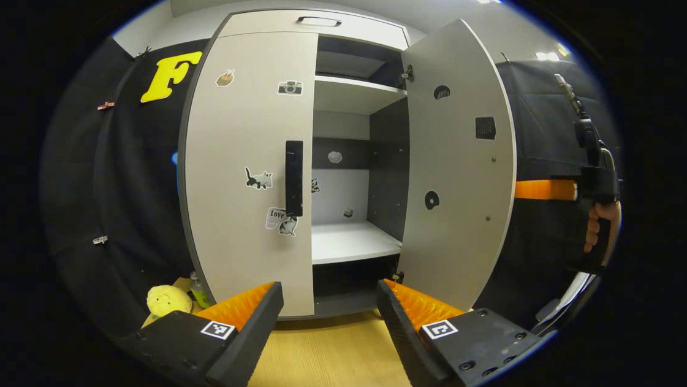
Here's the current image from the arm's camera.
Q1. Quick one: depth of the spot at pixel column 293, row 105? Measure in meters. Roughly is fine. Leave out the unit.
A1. 0.33

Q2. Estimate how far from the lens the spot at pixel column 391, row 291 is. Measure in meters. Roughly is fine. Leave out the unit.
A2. 0.13

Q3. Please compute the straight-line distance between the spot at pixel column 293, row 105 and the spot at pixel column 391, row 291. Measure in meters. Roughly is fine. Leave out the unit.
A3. 0.36

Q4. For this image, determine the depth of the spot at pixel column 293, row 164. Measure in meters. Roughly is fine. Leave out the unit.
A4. 0.31

